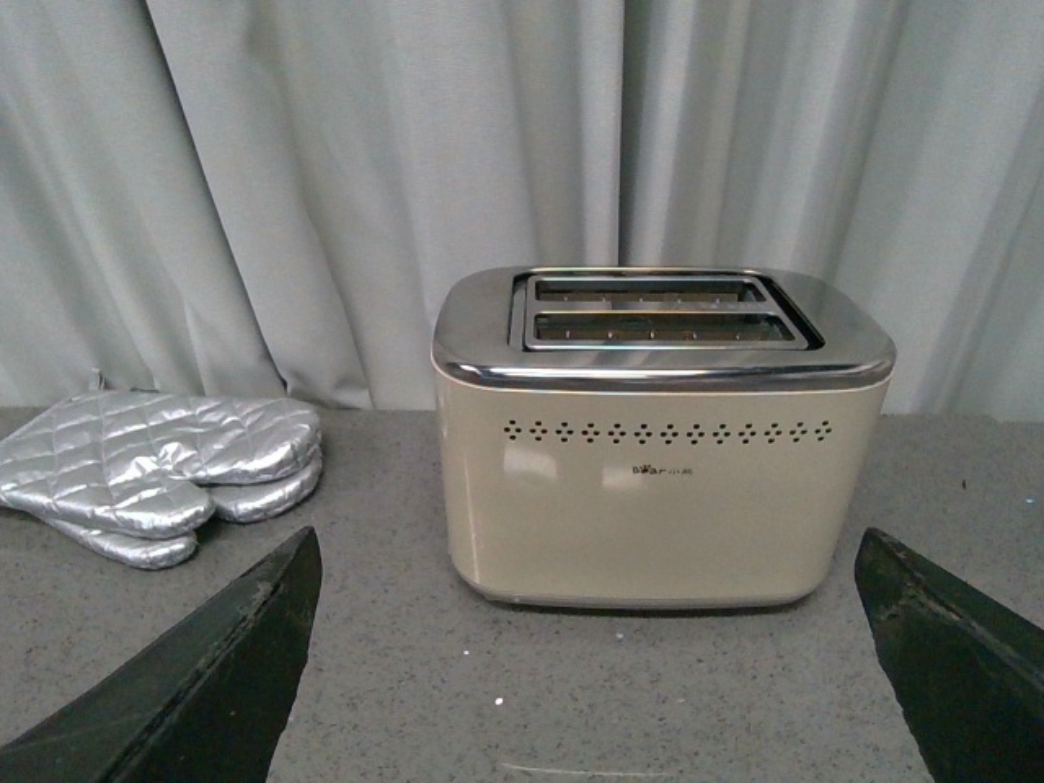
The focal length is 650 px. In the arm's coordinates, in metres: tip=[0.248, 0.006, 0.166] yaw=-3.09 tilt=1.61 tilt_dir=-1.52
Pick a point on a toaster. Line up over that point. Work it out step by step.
Toaster: pixel (661, 442)
Going straight down, the gripper lands: below the image
Error right in the image ~ 0.058 m
Error up in the image ~ 0.207 m
Image right, in the arm's axes = (cos(yaw), sin(yaw)) = (cos(-3.09), sin(-3.09)) = (-0.999, -0.052)
Image up, in the arm's axes = (-sin(yaw), cos(yaw)) = (0.052, -0.999)
Move = error right * image right + error up * image up = 0.058 * (-0.999, -0.052) + 0.207 * (0.052, -0.999) = (-0.047, -0.210) m
Target = tip + move = (0.248, 0.006) + (-0.047, -0.210) = (0.201, -0.204) m
Distance to move = sqrt((-0.047)**2 + (-0.210)**2) = 0.215 m
Lined up already (within 0.02 m)? 0.215 >= 0.02, so no
